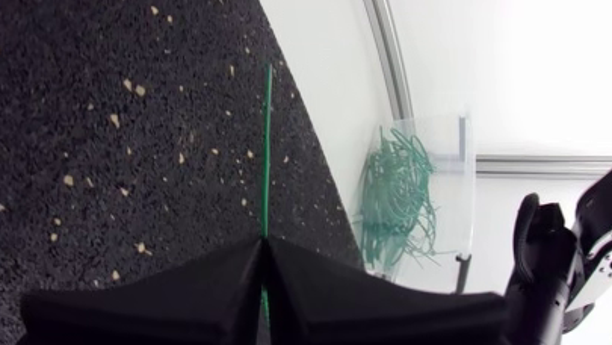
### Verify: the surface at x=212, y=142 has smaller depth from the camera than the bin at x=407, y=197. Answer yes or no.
Yes

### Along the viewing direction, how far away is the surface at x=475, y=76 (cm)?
Approximately 63.3 cm.

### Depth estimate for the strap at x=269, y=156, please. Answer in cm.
27.8 cm from the camera.

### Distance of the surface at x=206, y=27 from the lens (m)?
The surface at x=206, y=27 sits about 0.204 m away.

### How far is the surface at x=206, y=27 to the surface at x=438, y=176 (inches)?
Roughly 14.9 in.

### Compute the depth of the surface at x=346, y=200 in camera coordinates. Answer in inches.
It's about 18.9 in away.

